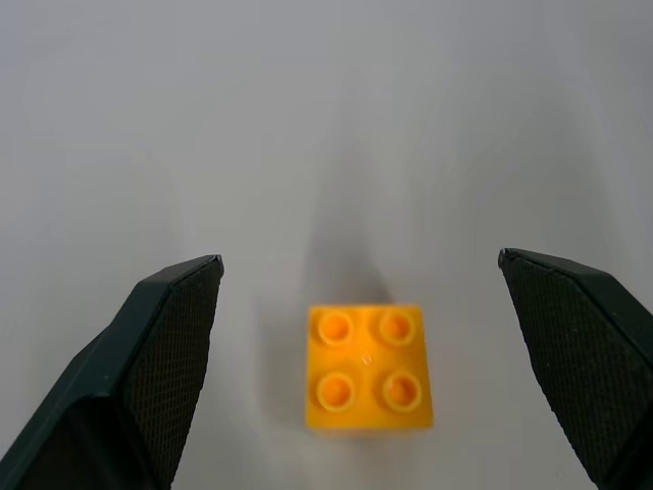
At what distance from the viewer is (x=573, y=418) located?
72 mm

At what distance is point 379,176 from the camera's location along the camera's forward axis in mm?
190

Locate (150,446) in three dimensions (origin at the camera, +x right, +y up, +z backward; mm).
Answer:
(-27, -31, -61)

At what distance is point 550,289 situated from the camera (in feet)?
0.261

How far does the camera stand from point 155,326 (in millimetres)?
65

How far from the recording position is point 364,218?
0.179 meters

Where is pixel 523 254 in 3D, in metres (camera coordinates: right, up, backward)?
(0.046, -0.002, -0.092)

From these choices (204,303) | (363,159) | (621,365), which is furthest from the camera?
(363,159)

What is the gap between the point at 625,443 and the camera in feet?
0.199

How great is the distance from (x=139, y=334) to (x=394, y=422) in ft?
0.243

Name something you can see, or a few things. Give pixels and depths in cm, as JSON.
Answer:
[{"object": "yellow-orange cube", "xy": [368, 368], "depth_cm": 11.5}]

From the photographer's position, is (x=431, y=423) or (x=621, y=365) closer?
(x=621, y=365)

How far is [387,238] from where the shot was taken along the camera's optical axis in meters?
0.173

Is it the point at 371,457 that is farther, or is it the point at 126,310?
the point at 371,457

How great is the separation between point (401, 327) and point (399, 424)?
2.7 centimetres

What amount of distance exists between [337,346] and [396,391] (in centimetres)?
2.1

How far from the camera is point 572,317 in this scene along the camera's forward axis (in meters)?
0.072
